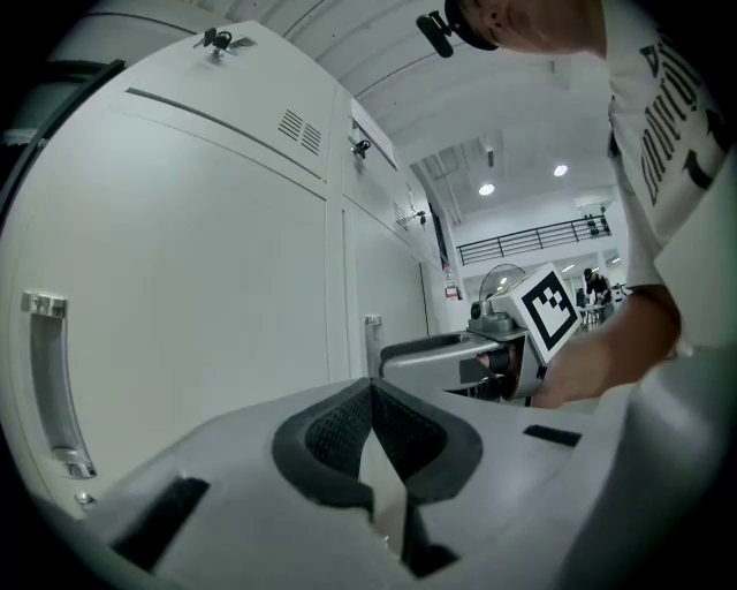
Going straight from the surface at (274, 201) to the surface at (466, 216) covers 730.5 cm.
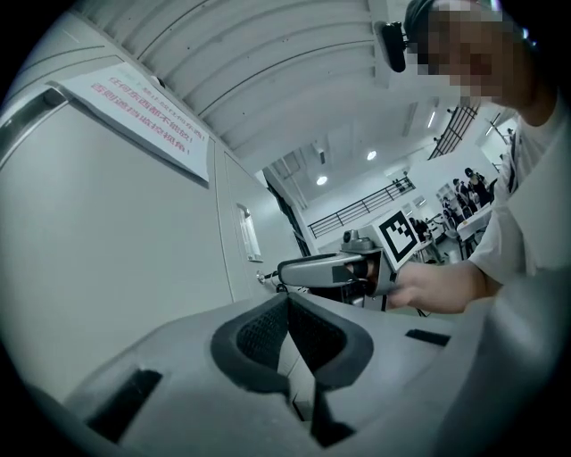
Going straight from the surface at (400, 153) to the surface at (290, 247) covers 840.1 cm.
